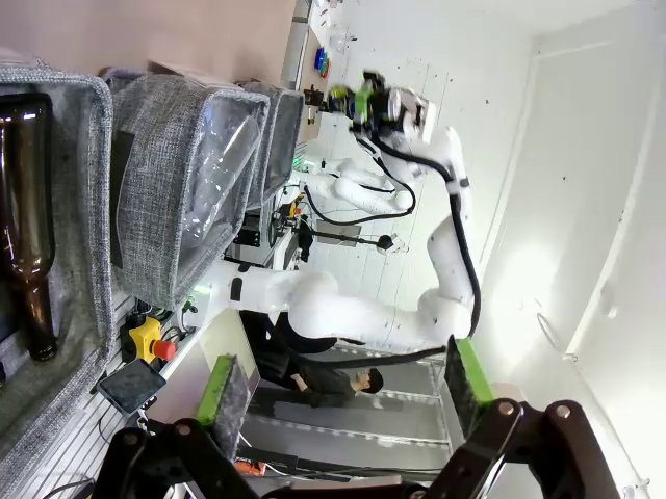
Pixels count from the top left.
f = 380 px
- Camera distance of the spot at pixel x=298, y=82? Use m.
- About 1.57 m
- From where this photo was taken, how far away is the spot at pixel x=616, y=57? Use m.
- About 1.70 m
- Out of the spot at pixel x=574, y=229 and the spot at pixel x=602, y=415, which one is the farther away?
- The spot at pixel x=574, y=229
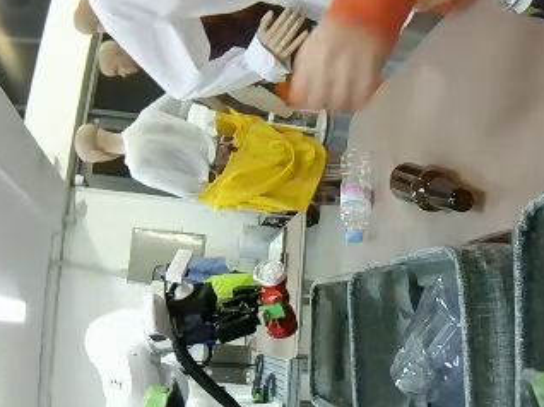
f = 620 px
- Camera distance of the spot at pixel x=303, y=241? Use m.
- About 2.73 m
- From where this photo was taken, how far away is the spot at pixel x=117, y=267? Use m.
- About 5.43 m
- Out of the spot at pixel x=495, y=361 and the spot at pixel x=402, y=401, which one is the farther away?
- The spot at pixel x=402, y=401
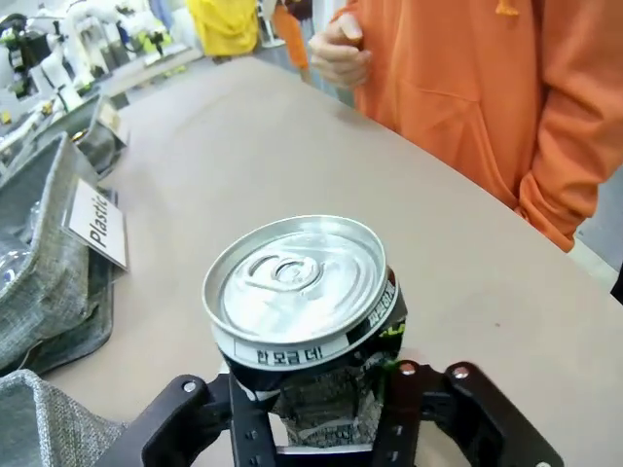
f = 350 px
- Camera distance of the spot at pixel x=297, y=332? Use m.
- About 0.09 m
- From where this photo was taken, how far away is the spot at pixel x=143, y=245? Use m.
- About 0.35 m
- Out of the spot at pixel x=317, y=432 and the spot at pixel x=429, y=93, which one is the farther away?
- The spot at pixel x=429, y=93
